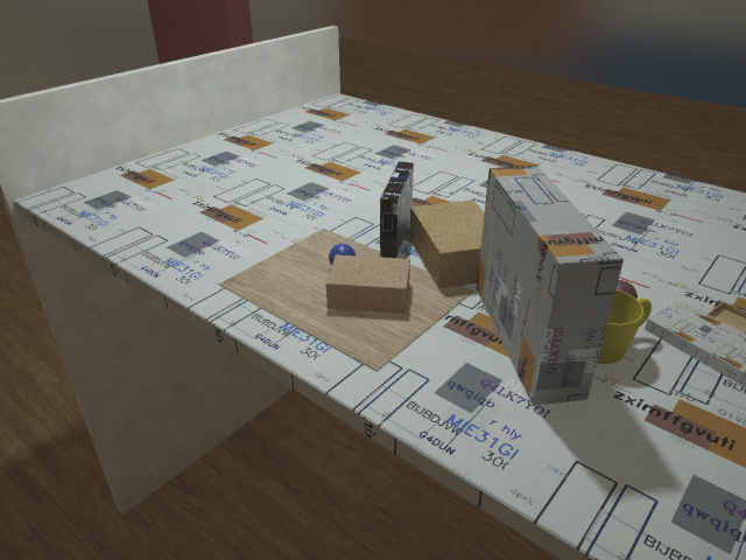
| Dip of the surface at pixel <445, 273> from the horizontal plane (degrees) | 90 |
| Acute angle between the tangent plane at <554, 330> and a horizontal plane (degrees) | 90 |
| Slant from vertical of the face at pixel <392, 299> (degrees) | 0 |
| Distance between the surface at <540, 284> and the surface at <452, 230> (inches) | 11 |
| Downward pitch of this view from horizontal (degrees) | 33 |
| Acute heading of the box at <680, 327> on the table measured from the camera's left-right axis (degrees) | 56 |
